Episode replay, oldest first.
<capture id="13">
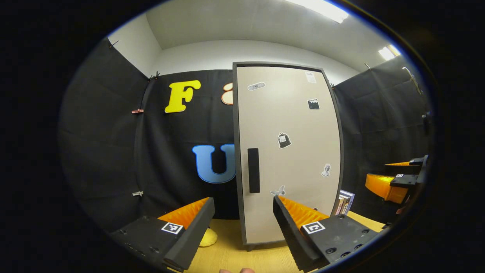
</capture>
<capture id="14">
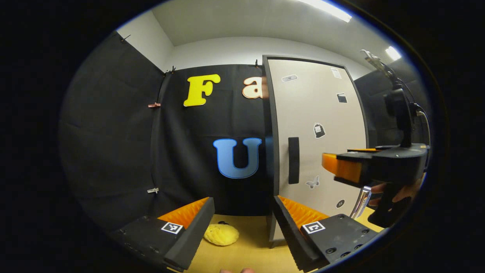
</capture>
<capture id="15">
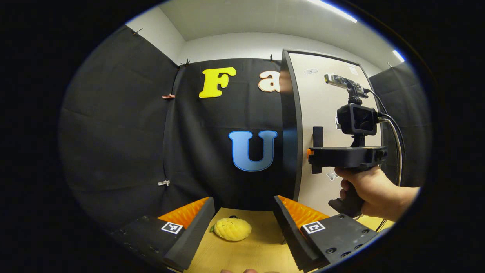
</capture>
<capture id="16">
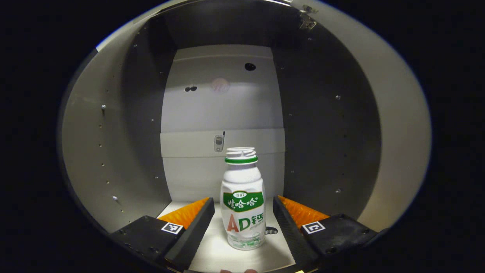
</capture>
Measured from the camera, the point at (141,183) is 18 cm away.
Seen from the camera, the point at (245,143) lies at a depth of 33 cm.
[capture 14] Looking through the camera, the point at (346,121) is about 31 cm away.
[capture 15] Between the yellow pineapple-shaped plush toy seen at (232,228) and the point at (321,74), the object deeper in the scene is the yellow pineapple-shaped plush toy seen at (232,228).
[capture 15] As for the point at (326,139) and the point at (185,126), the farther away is the point at (185,126).
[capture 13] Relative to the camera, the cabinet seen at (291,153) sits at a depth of 35 cm.
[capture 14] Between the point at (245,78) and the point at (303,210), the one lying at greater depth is the point at (245,78).
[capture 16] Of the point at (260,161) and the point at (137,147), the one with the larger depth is the point at (260,161).
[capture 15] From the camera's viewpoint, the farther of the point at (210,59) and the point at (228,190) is the point at (210,59).
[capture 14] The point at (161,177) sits 74 cm from the camera.
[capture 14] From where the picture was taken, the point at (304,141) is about 33 cm away.
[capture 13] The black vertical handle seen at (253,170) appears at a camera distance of 34 cm.
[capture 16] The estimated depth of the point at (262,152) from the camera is 33 cm.
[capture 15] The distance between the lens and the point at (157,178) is 67 cm.
